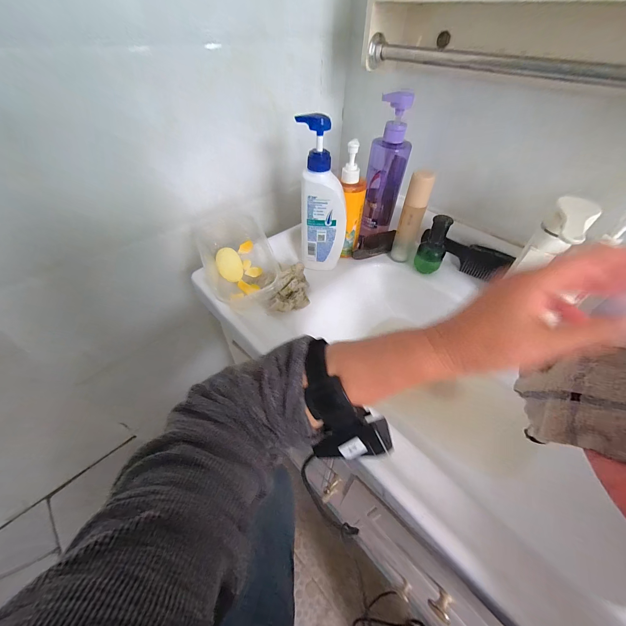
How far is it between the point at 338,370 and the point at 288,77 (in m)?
0.55

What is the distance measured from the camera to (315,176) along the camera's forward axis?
1.377 feet

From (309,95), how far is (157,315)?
54.6 cm

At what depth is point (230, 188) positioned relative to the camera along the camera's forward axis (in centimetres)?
51.8

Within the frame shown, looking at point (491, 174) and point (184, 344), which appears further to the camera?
point (184, 344)

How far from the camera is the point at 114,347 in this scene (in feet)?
1.80

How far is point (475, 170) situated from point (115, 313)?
2.343 ft

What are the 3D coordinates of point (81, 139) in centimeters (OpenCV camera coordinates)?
(-30.0, -22.4, 35.1)

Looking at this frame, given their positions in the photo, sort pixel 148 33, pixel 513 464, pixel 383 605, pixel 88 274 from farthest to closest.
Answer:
pixel 383 605 > pixel 88 274 > pixel 513 464 > pixel 148 33

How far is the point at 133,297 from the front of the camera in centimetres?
52.4

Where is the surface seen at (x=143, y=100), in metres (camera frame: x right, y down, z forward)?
(-0.235, -0.294, 0.375)

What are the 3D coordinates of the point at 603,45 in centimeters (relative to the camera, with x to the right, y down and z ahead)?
(34.7, -32.0, 32.4)

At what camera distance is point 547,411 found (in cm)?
28.6

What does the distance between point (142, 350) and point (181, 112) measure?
1.510 feet

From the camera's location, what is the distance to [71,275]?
41.6cm

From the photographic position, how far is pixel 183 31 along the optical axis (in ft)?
1.17

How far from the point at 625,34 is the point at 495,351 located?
43.1cm

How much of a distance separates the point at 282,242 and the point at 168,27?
1.069ft

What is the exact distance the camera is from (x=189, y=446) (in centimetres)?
20.2

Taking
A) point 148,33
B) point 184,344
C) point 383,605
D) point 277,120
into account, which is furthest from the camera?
point 383,605

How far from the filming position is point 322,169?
416 millimetres

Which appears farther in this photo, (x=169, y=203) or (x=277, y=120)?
(x=277, y=120)

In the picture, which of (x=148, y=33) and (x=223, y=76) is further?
(x=223, y=76)
